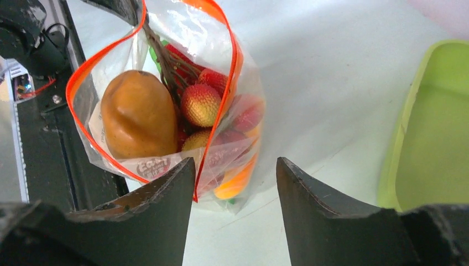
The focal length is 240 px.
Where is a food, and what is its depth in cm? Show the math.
Position in the image: (137, 107)
Edge pixels: (131, 70), (145, 157)
Size in the image = √((145 − 131)² + (157 − 70)²) = 88 px
Physical size ≈ 6.5 cm
Depth = focal length × physical size ÷ size in the image = 240 × 6.5 ÷ 88 = 17.7 cm
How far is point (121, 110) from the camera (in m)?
0.16
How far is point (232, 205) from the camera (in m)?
0.35
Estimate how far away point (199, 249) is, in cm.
32.1
